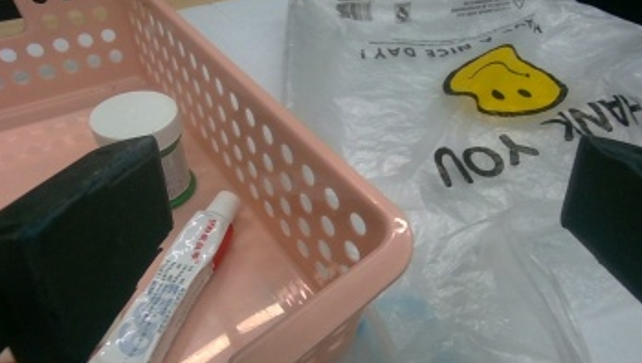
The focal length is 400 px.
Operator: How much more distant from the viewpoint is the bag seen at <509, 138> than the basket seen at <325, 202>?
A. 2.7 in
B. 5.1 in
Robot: B. 5.1 in
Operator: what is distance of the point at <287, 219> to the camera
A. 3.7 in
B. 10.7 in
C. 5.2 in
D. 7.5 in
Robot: D. 7.5 in
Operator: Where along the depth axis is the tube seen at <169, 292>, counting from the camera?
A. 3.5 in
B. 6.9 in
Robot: B. 6.9 in
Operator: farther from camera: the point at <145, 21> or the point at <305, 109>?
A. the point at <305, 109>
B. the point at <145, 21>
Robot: A. the point at <305, 109>
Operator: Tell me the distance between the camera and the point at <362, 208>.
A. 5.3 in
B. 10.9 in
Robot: A. 5.3 in
